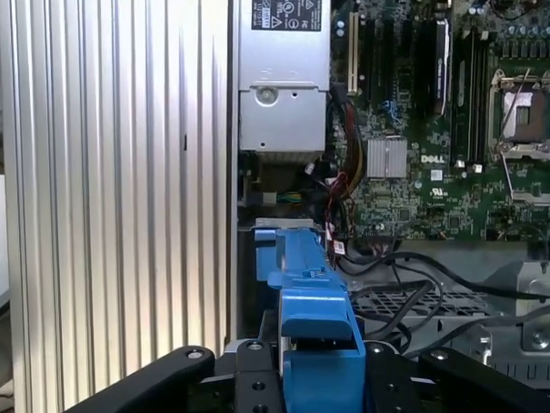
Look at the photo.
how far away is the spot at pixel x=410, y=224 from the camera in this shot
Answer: about 40.8 cm
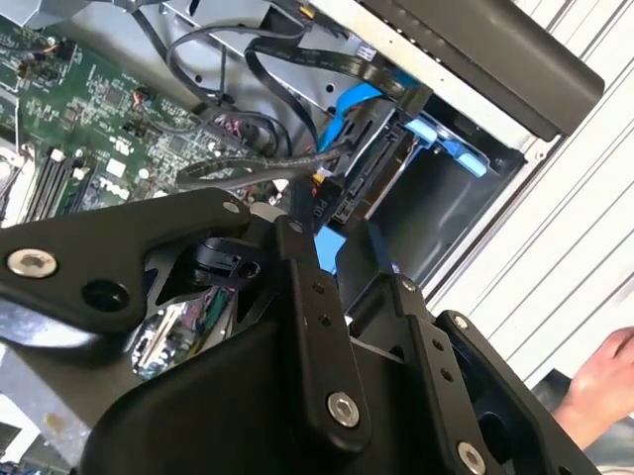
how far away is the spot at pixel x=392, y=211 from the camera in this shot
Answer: about 31.1 cm
